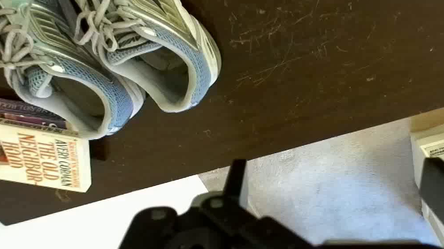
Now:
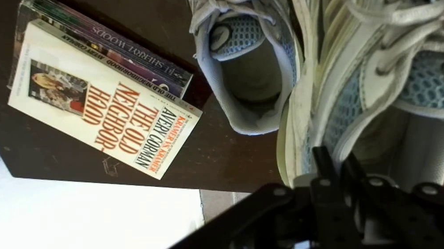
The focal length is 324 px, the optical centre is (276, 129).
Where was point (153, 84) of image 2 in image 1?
[43, 126]
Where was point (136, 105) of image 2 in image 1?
[37, 144]
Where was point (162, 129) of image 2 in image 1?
[64, 155]
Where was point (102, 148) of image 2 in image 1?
[35, 182]
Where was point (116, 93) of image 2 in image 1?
[20, 141]
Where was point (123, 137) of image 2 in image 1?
[43, 169]
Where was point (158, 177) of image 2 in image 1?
[84, 190]
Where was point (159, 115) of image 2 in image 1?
[56, 146]
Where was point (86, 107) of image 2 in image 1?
[8, 157]
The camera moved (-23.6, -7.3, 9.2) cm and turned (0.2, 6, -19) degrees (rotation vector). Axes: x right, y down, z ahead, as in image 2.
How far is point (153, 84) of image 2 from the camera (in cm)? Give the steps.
Same point in image 1: (43, 126)
Lens distortion: small
Corrected for the turn = (43, 126) rotated by (-0.2, -6, 19) degrees = (3, 39)
Parallax in x = 3 - 153 = -150 px
Pixels from centre = 3 - 276 = -273 px
Depth = (focal length × move right - pixels from centre × move ahead) / parallax = (324 × (-23.6) - (-273) × 9.2) / (-150) = (-7646.4 - (-2511.6)) / (-150) = -5134.8 / (-150) = 34.2 cm
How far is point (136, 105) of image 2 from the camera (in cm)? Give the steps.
Same point in image 1: (37, 144)
Lens distortion: small
Corrected for the turn = (37, 144) rotated by (-0.2, -6, 19) degrees = (-10, 55)
Parallax in x = -10 - 136 = -146 px
Pixels from centre = -10 - 276 = -286 px
Depth = (focal length × move right - pixels from centre × move ahead) / parallax = (324 × (-23.6) - (-286) × 9.2) / (-146) = (-7646.4 - (-2631.2)) / (-146) = -5015.2 / (-146) = 34.4 cm
